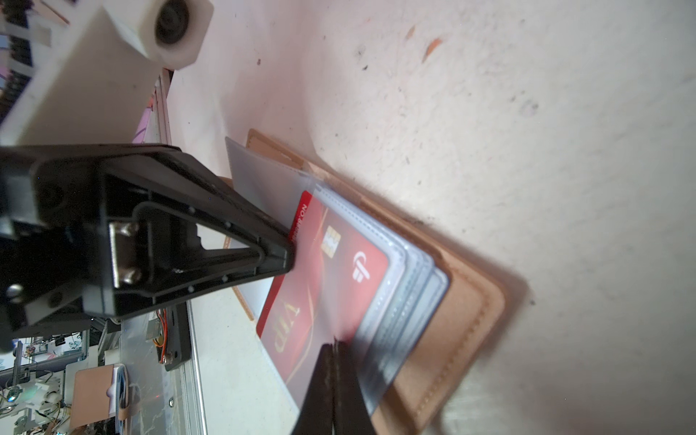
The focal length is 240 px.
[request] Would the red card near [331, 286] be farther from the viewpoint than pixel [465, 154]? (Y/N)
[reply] Y
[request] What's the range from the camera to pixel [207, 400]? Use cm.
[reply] roughly 22.0 cm
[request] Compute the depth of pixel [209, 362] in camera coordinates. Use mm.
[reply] roughly 221 mm
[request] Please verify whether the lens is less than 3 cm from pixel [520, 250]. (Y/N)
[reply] N
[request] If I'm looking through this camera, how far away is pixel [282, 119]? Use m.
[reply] roughly 0.148 m
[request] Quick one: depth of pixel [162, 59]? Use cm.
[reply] roughly 9.9 cm
